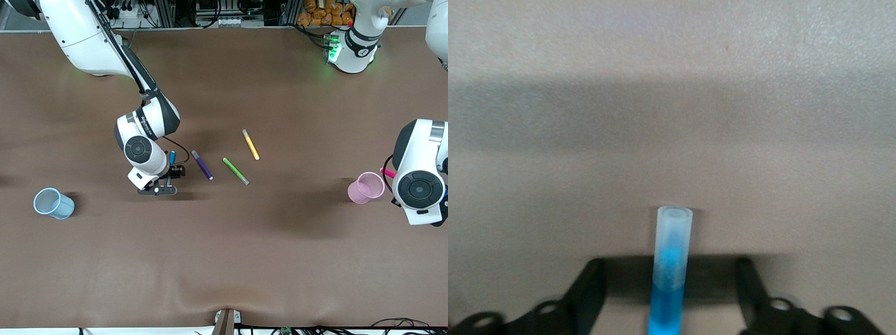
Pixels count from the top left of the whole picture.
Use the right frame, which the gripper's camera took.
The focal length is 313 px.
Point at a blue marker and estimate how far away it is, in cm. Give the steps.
Pixel: (674, 237)
Endpoints: (652, 276), (684, 279)
Span in the image = sqrt((684 - 652)^2 + (279 - 276)^2) = 32 px
Real span ≈ 1.4 cm
Depth = focal length * real span / span in the image = 313 * 1.4 / 32 = 13.7 cm
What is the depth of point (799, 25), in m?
0.122
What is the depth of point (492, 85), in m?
0.130
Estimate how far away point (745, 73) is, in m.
0.126
